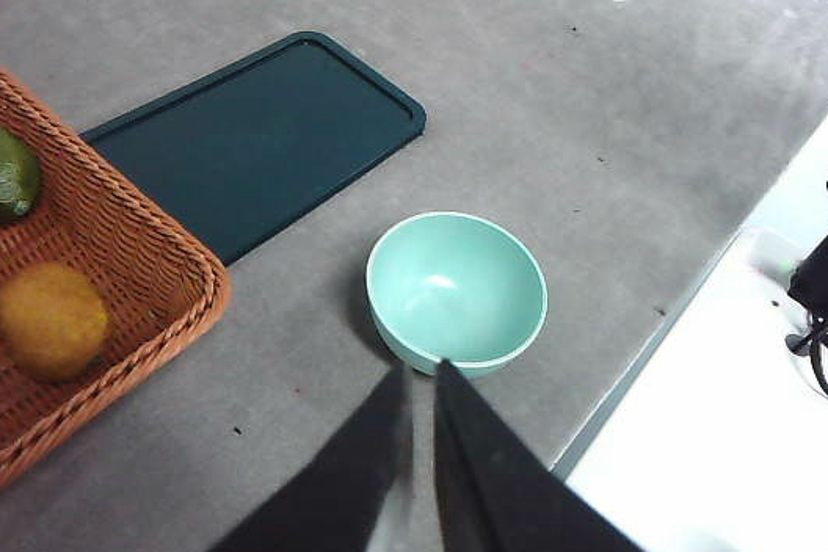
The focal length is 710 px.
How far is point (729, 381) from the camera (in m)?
0.513
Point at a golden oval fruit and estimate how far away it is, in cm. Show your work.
Position in the image: (52, 319)
Edges: (27, 269), (79, 374)
Size in the image = √((79 - 27)² + (374 - 269)²) = 117 px
Actual size ≈ 6.8 cm
Depth = focal length · actual size / size in the image = 710 · 6.8 / 117 = 41.3 cm
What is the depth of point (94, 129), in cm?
55.5
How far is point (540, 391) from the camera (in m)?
0.484
